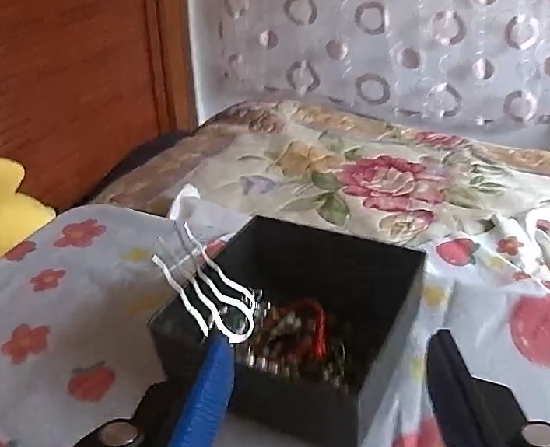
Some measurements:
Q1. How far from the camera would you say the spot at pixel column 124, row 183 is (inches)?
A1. 42.4

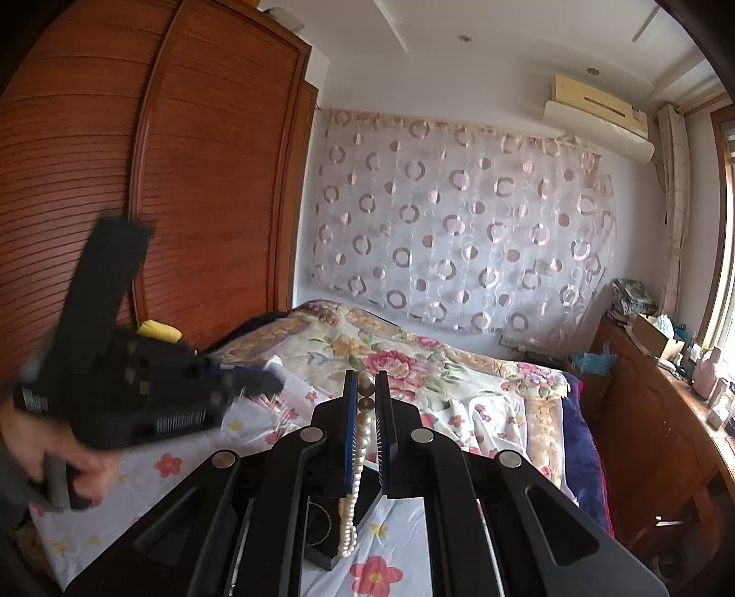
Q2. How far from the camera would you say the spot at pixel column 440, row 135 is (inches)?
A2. 65.8

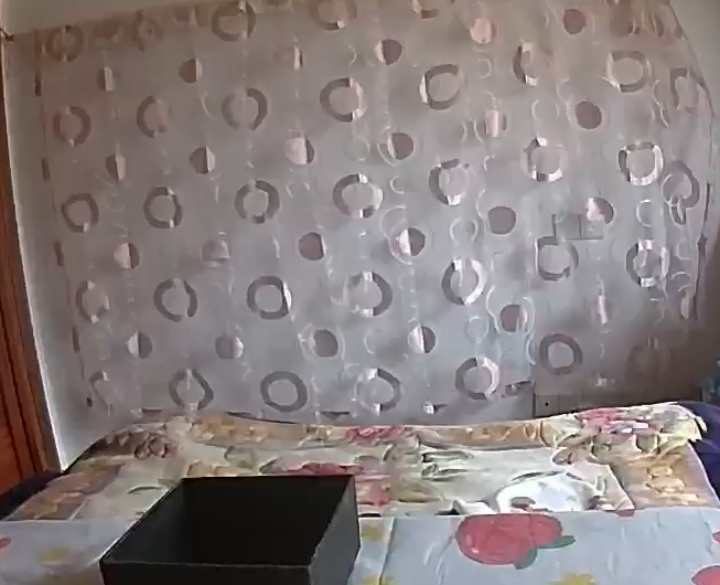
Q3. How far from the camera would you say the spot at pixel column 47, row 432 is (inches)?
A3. 93.4

